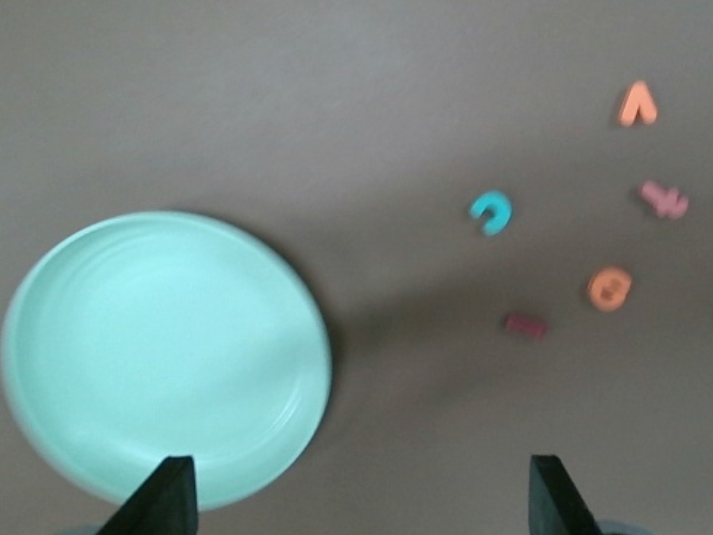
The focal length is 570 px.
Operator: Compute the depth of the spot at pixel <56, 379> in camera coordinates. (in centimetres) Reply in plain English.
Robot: Close to 37.6 cm.
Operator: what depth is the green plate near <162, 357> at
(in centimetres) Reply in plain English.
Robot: 37.9 cm.
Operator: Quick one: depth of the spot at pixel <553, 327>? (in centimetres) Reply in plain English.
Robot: 37.6 cm or so.
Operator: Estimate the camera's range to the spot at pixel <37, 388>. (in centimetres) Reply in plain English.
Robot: Roughly 37.3 cm.
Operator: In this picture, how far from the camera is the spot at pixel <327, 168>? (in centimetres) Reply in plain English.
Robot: Depth: 35.6 cm.
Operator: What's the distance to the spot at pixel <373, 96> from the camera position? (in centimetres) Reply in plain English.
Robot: About 34.6 cm from the camera.
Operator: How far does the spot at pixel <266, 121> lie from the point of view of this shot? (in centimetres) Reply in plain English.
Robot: It's 35.0 cm away.
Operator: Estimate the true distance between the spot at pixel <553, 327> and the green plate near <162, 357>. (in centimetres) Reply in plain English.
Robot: Estimated: 26.0 cm.
